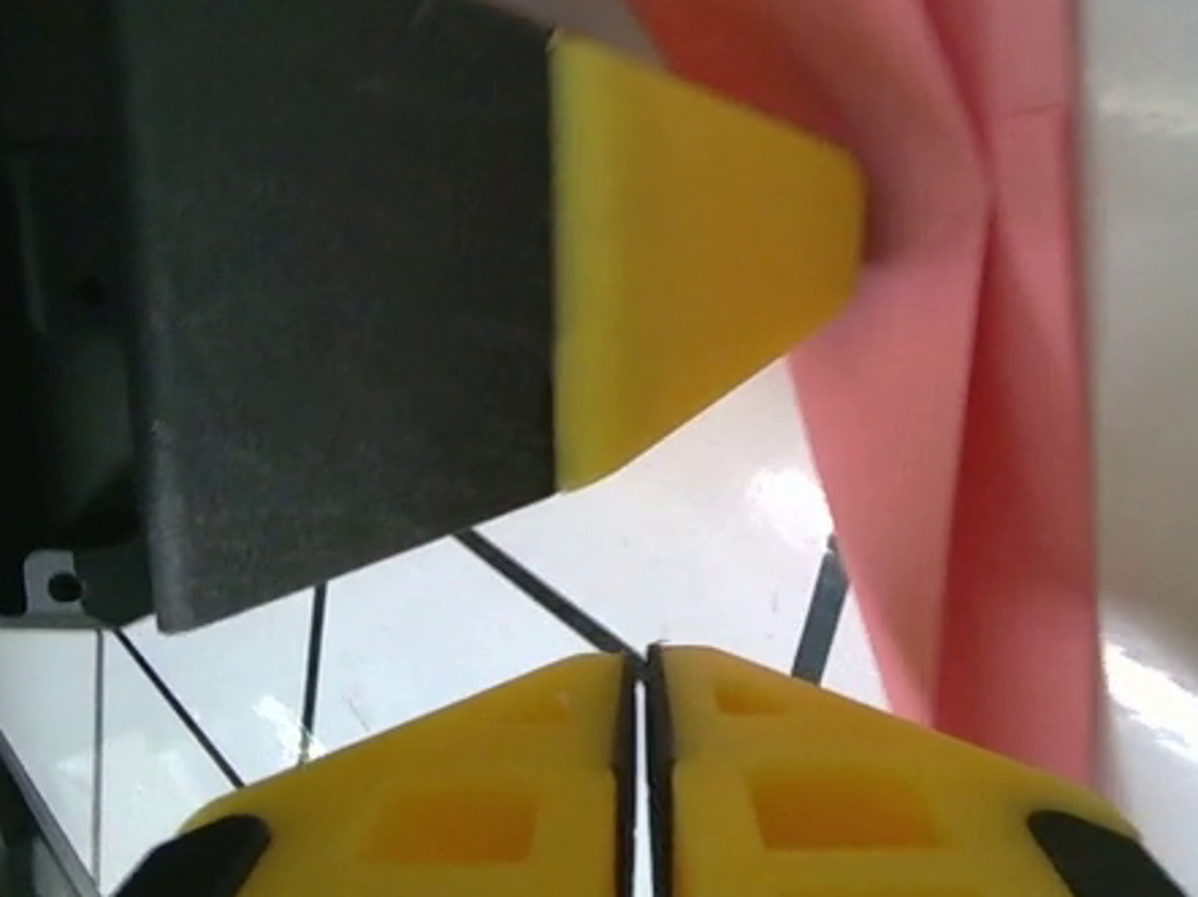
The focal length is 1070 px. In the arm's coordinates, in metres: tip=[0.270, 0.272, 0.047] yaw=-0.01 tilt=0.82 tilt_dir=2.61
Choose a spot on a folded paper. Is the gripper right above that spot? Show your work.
Folded paper: at (960, 272)
Spot straight below the gripper: (866, 589)
Offset right in the image ≈ 0.012 m
Offset up in the image ≈ 0.036 m
Image right, in the arm's axes = (cos(yaw), sin(yaw)) = (cos(-0.01), sin(-0.01)) = (1.000, -0.010)
Image up, in the arm's axes = (-sin(yaw), cos(yaw)) = (0.010, 1.000)
Move = offset right × image right + offset up × image up = 0.012 × (1.000, -0.010) + 0.036 × (0.010, 1.000) = (0.012, 0.036) m
Target = tip + move = (0.270, 0.272) + (0.012, 0.036) = (0.282, 0.308) m
Length of the move = √(0.012² + 0.036²) = 0.038 m
Lined up (within 0.02 m)? 0.038 ≥ 0.02, so no
